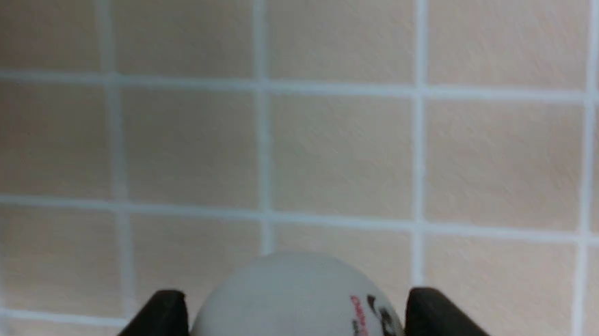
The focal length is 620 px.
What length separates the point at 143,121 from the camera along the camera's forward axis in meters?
0.193

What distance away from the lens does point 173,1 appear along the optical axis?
18.5 centimetres

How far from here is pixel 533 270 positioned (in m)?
0.190

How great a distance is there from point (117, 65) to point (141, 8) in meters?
0.019

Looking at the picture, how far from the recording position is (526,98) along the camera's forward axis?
0.182 metres

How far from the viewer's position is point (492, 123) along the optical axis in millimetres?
184

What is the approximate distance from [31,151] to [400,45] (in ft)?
0.397

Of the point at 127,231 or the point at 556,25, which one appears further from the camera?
the point at 127,231

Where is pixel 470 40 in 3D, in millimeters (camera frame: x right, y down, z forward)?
(49, -36, 180)

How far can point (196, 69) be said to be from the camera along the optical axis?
0.188 metres

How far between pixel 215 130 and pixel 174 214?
0.100ft

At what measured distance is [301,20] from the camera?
0.601 feet

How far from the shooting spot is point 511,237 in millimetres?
189

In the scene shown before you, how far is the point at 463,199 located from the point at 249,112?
70mm

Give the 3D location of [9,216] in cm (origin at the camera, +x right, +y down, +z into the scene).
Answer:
(-9.6, 1.6, 20.3)

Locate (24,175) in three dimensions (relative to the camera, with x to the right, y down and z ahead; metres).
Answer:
(-0.089, 0.003, 0.200)

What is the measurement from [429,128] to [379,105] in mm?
16

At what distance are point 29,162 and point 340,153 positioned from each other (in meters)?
0.101

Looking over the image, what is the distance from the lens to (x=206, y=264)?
0.199 m
